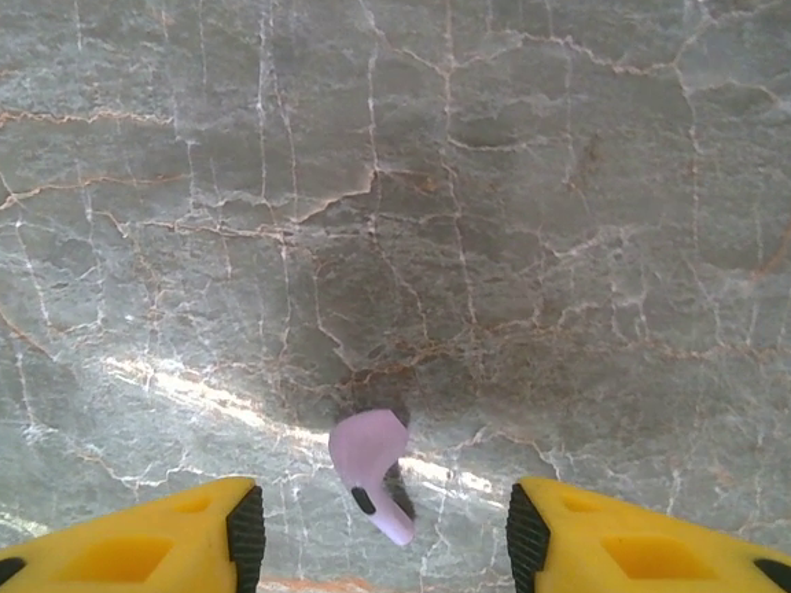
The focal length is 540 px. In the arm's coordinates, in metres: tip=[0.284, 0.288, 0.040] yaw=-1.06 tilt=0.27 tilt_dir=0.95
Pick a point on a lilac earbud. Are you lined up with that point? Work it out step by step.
Lilac earbud: pixel (371, 471)
Spot straight below the gripper: (394, 456)
Error right in the image ≈ -0.004 m
Error up in the image ≈ -0.001 m
Image right, in the arm's axes = (cos(yaw), sin(yaw)) = (cos(-1.06), sin(-1.06)) = (0.489, -0.872)
Image up, in the arm's axes = (-sin(yaw), cos(yaw)) = (0.872, 0.489)
Move = error right × image right + error up × image up = -0.004 × (0.489, -0.872) + (-0.001) × (0.872, 0.489) = (-0.003, 0.003) m
New position = tip + move = (0.284, 0.288) + (-0.003, 0.003) = (0.281, 0.291) m
Length of the move = √((-0.003)² + 0.003²) = 0.004 m
Lined up (within 0.02 m)? 0.004 < 0.02, so yes
